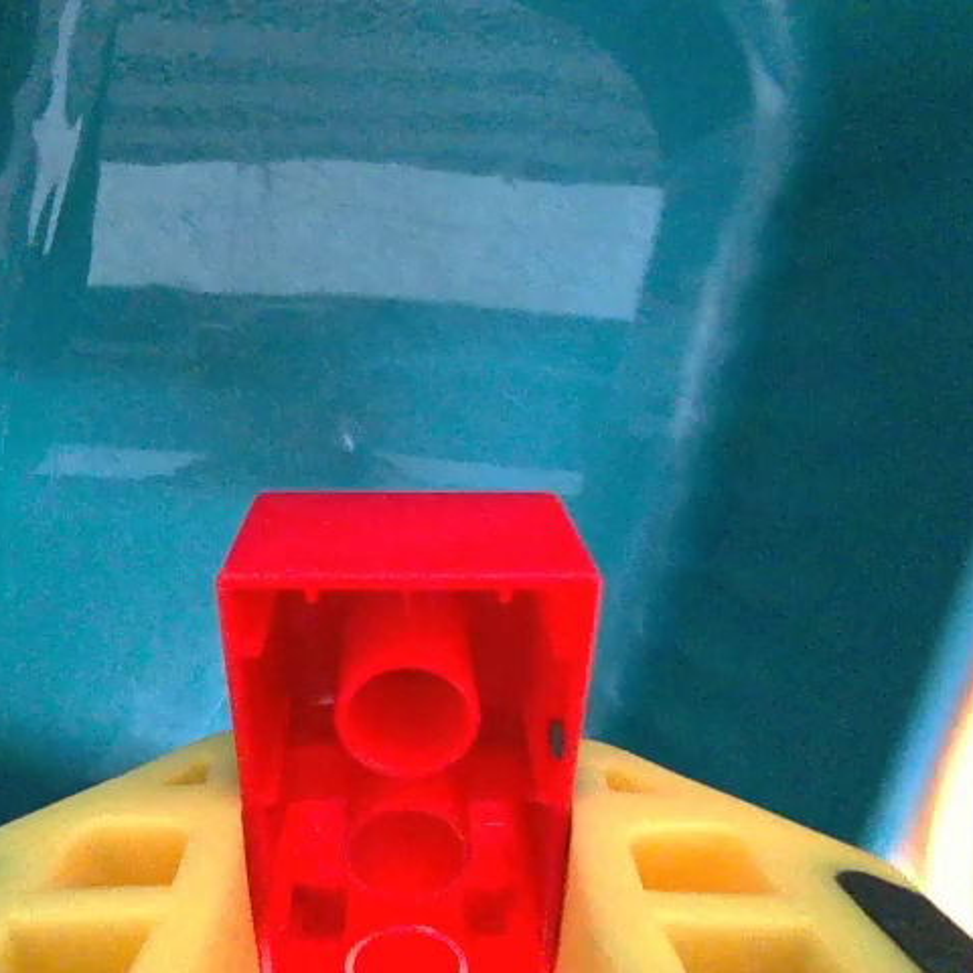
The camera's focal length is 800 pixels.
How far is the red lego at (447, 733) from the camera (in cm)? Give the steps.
Real size ≈ 2.9 cm
Edge pixels: (236, 733), (580, 733)
Size in the image = 580 − 236 = 344 px
Depth = focal length × real size ÷ size in the image = 800 × 2.9 ÷ 344 = 6.7 cm
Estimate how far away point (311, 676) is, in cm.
7.6
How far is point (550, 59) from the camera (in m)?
0.15
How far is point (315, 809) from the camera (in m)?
0.07
